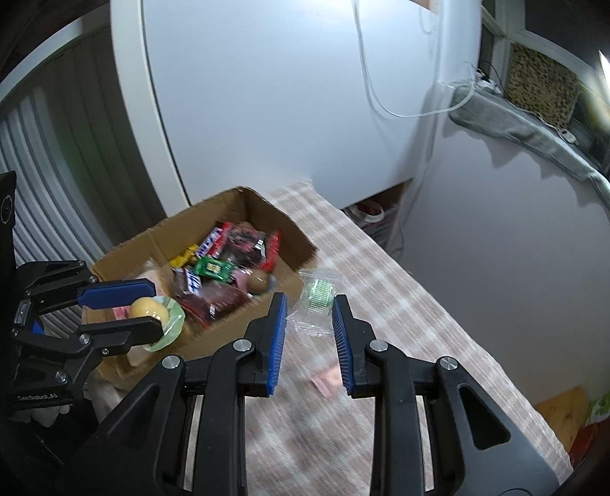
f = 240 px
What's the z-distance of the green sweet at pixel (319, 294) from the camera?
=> 4.7 inches
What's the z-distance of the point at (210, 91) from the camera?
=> 9.7 inches
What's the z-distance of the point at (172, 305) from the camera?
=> 4.9 inches
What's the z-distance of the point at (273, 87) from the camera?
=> 11.4 inches
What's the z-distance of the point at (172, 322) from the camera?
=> 4.6 inches
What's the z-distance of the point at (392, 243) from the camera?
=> 34.8 inches
